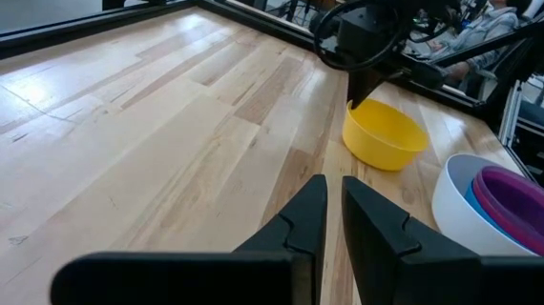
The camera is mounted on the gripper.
Aligning the claw with the purple bowl seen at <535, 218> in the end effector's frame takes 25.1cm to the right and 14.8cm down.
The side-to-side move that centers the gripper on the blue bowl seen at <491, 220> is 16.6cm to the right.
The along-axis distance from the fingertips to the larger white bowl seen at <465, 227> works out to 14.9cm.
Ignoring sideways offset, the blue bowl seen at <491, 220> is ahead of the fingertips along the gripper's axis by 15.6cm.
Along where the gripper points, the separation between its tips and the purple bowl seen at <535, 218> is 20.4cm.
